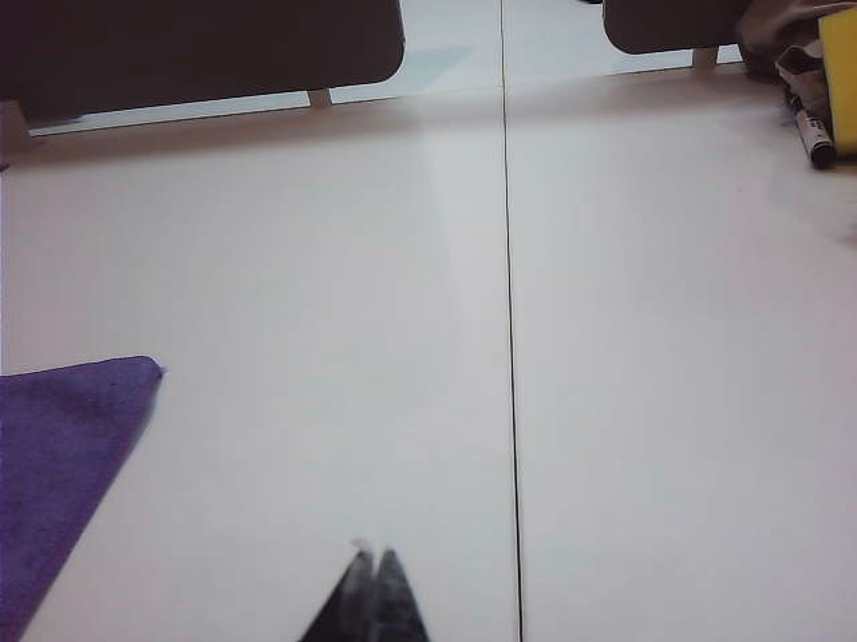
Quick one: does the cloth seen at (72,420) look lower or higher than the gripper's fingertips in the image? In the image, the cloth seen at (72,420) appears higher than the gripper's fingertips.
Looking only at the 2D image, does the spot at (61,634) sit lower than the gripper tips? Yes.
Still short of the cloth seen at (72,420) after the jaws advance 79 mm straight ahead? yes
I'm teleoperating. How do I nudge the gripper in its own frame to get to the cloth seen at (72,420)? In the end effector's own frame, reaching the cloth seen at (72,420) takes a move of 17.7 cm to the left, 12.3 cm down and 17.0 cm forward.
